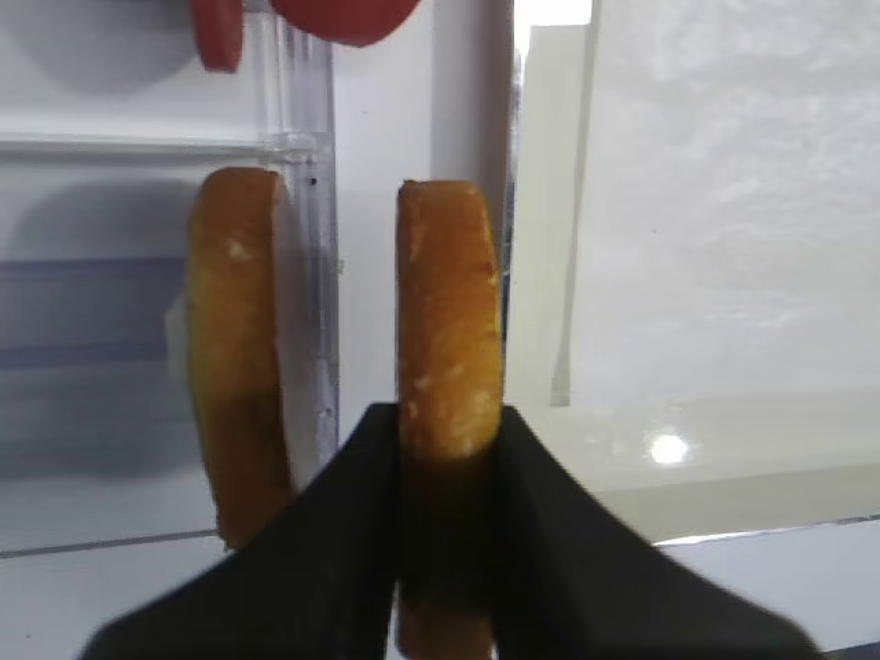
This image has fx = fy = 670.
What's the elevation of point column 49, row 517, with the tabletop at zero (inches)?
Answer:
0.0 in
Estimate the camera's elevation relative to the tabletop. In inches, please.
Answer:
8.9 in
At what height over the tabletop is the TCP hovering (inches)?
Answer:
4.8 in
